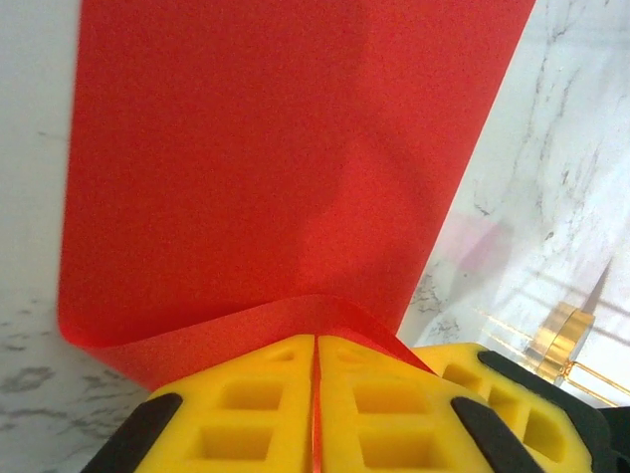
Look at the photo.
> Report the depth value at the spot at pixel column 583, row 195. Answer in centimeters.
25.7
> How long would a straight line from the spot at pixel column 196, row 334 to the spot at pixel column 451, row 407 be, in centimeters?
4.5
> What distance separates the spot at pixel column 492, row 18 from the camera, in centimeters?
9.7
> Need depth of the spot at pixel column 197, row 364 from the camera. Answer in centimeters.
7.3
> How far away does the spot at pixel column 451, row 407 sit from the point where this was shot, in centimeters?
6.1
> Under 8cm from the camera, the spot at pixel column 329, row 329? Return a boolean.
false
